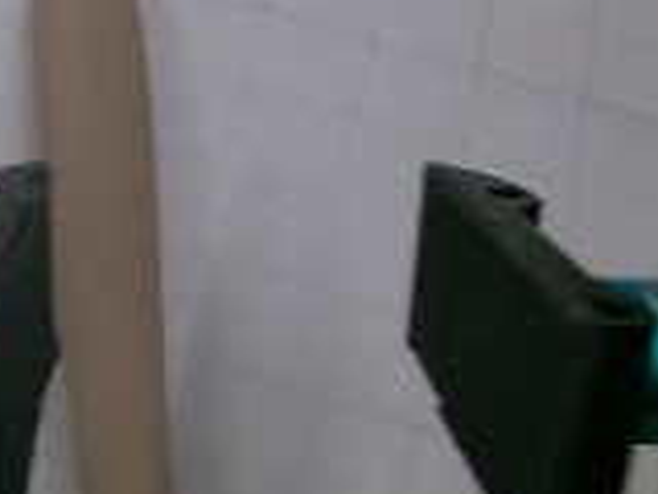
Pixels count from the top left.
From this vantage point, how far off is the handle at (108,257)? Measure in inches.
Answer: About 6.2 inches
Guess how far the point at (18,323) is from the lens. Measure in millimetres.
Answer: About 75 millimetres
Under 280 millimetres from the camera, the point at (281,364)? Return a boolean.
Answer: True
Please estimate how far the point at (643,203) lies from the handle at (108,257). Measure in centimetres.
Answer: About 11.2 centimetres
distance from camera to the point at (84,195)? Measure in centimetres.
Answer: About 16.0 centimetres
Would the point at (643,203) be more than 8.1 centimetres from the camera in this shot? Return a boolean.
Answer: True
